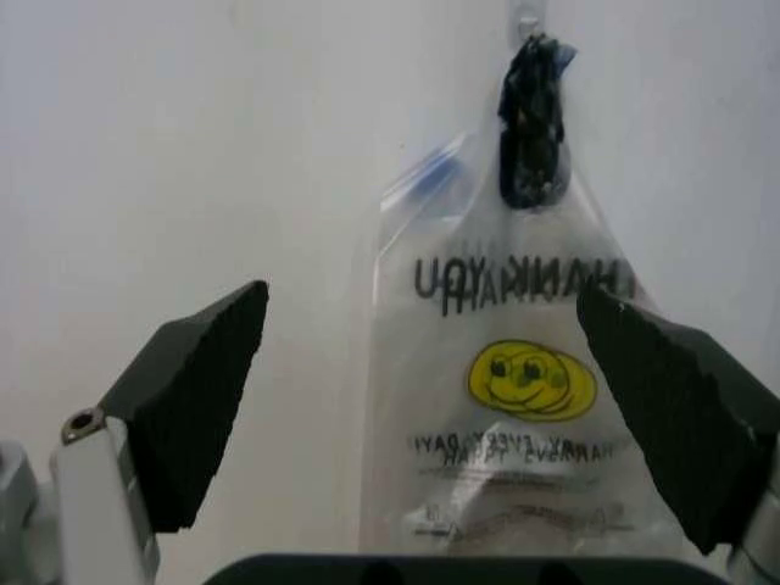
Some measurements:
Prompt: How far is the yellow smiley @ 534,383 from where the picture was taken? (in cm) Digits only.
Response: 43

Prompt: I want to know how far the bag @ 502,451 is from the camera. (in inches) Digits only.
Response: 17

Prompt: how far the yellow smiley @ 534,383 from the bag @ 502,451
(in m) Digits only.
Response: 0.07

